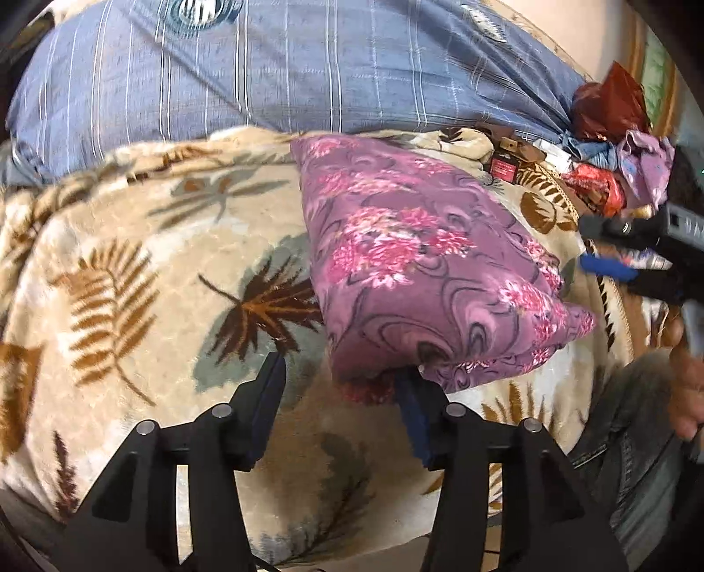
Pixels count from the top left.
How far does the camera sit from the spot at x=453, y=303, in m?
0.088 m
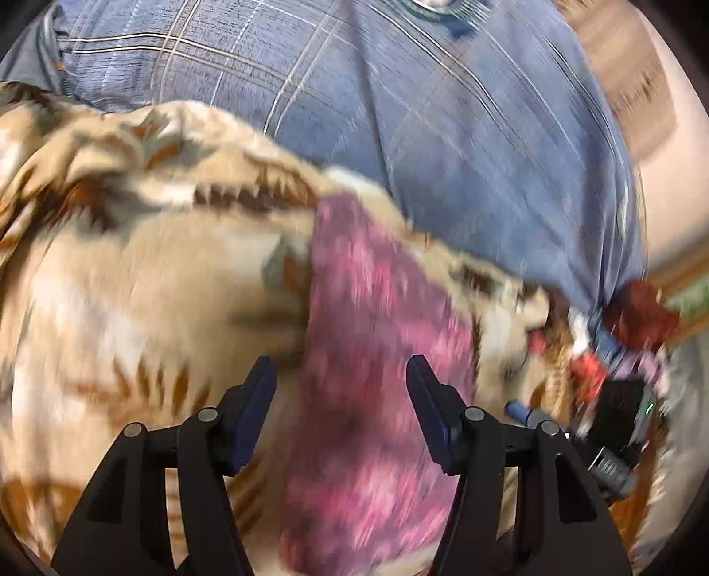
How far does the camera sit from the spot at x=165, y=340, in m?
0.142 m
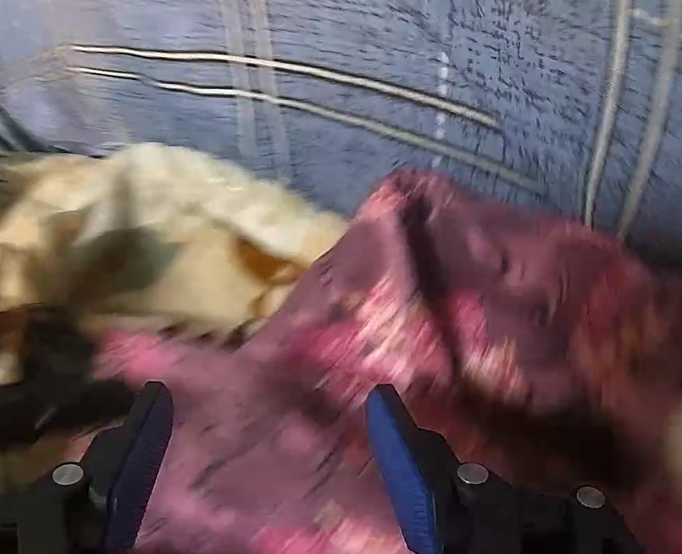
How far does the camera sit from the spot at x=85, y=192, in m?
0.218 m
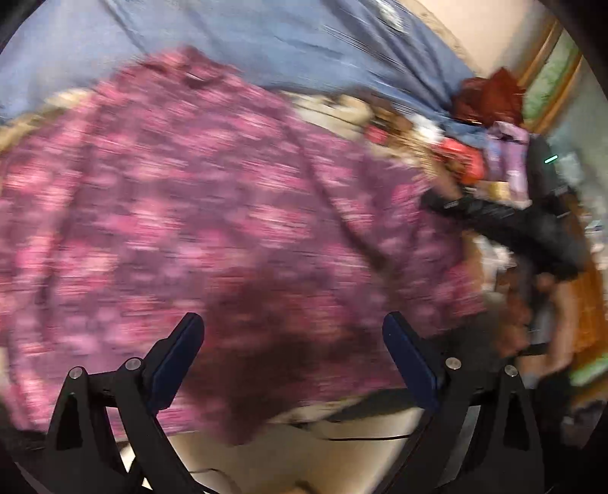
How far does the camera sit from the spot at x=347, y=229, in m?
0.269 m
